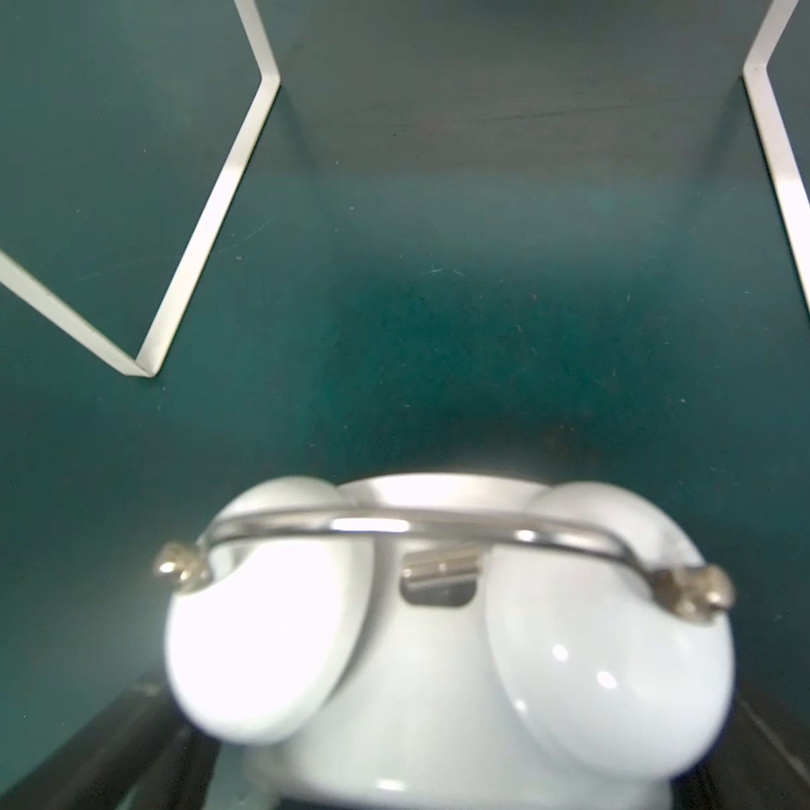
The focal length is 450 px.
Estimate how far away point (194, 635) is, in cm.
6.3
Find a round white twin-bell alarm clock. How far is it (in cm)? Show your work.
Location: (443, 639)
Edge pixels: (165, 641), (731, 641)
Apparent span = 731 - 165 = 566 px
Real span ≈ 7.8 cm
Depth = focal length * real span / apparent span = 450 * 7.8 / 566 = 6.2 cm
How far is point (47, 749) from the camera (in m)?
0.149
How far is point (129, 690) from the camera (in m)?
0.067
